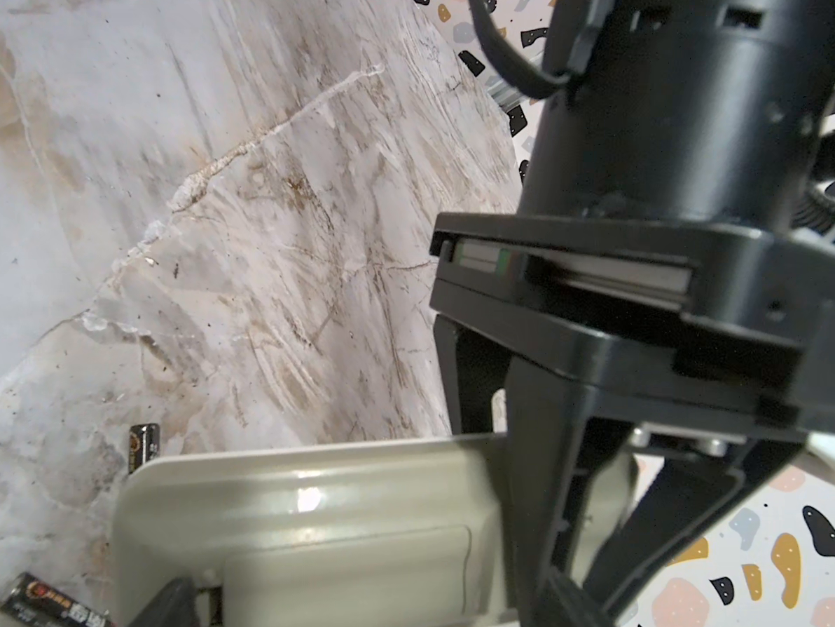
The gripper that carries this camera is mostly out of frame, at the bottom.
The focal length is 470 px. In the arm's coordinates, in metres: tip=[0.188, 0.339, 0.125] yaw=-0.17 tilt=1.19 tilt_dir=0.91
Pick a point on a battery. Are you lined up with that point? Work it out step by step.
Battery: at (33, 603)
Spot straight below the gripper: (328, 601)
Offset right in the image: about -0.026 m
Offset up in the image: about 0.001 m
Image right, in the arm's axes = (cos(yaw), sin(yaw)) = (cos(-0.17), sin(-0.17)) = (0.986, -0.169)
Image up, in the arm's axes = (-sin(yaw), cos(yaw)) = (0.169, 0.986)
Move = offset right * image right + offset up * image up = -0.026 * (0.986, -0.169) + 0.001 * (0.169, 0.986) = (-0.025, 0.005) m
New position = tip + move = (0.188, 0.339) + (-0.025, 0.005) = (0.163, 0.344) m
Distance to move = sqrt((-0.025)^2 + 0.005^2) = 0.025 m
Lined up (within 0.02 m)? 0.025 >= 0.02, so no
